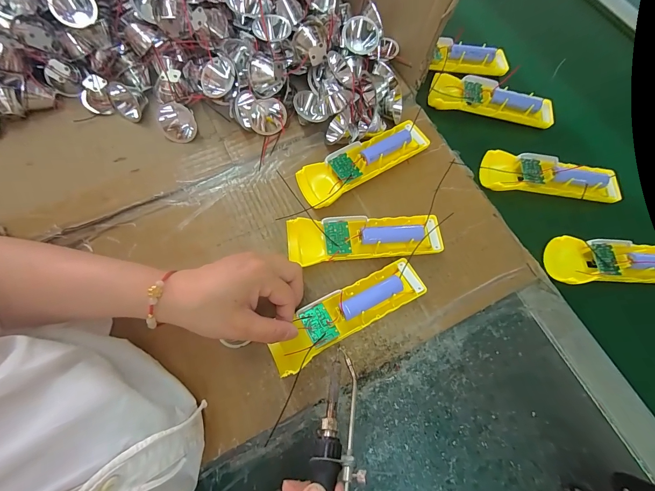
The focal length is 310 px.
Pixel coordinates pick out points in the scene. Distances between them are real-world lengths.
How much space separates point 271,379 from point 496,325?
22.8cm

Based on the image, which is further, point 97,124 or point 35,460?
point 97,124

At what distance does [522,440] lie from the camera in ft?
0.905

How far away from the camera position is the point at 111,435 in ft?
0.657

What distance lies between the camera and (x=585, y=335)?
30.2 cm

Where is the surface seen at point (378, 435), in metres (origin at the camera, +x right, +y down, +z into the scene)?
(0.047, 0.175, 0.284)

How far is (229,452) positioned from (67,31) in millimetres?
453

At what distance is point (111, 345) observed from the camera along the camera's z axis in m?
0.265

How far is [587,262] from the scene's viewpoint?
32.6 centimetres

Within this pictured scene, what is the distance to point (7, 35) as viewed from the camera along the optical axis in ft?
0.996

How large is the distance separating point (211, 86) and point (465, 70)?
322mm

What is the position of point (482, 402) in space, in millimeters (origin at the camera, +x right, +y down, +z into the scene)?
(145, 147, 289)

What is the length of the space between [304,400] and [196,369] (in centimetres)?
10.5

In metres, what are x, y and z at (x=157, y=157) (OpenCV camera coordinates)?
(-0.192, -0.100, 0.349)

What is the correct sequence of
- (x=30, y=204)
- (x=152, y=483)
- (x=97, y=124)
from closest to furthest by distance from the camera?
(x=152, y=483)
(x=30, y=204)
(x=97, y=124)

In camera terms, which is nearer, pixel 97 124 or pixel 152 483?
pixel 152 483

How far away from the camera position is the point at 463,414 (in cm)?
28.6

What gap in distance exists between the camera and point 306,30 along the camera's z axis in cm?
31.8

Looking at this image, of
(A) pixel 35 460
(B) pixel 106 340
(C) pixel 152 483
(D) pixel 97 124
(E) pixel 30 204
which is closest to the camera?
(A) pixel 35 460

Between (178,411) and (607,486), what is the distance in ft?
1.173

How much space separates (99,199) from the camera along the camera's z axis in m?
0.325

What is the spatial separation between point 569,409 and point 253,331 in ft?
0.957

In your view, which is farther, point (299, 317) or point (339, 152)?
point (339, 152)
